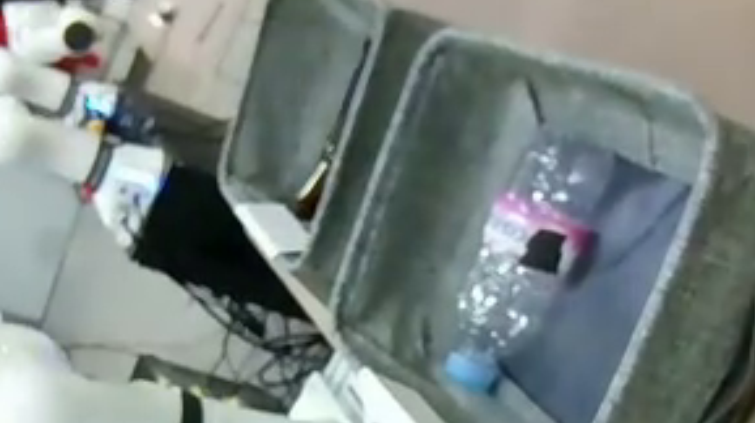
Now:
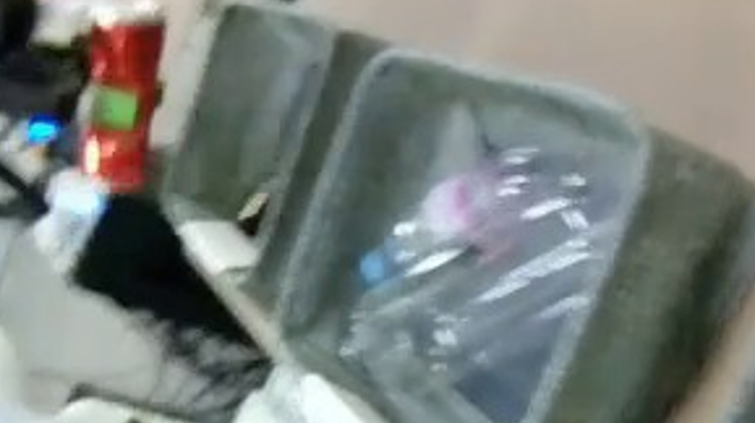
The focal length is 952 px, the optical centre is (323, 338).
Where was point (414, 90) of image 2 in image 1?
[471, 72]
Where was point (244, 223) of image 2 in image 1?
[298, 205]
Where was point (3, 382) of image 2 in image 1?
[56, 370]
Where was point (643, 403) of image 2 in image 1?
[711, 412]
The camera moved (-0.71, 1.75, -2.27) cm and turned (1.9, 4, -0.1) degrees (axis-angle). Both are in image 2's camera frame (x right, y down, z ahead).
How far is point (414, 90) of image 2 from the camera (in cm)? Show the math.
Same point in image 1: (471, 72)
Lens distortion: too large to triangulate
Depth ~ 64.6 cm
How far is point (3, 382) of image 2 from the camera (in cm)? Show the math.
Same point in image 1: (56, 370)
Lens distortion: too large to triangulate
Depth ~ 90.4 cm
